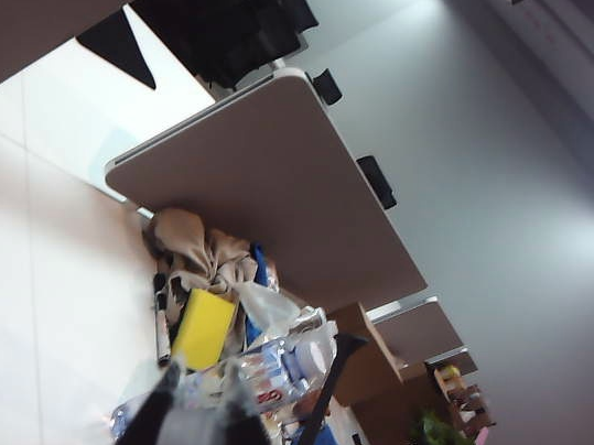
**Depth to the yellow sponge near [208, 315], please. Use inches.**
Close to 27.8 inches.

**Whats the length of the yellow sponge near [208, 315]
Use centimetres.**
Maybe 9.9 centimetres.

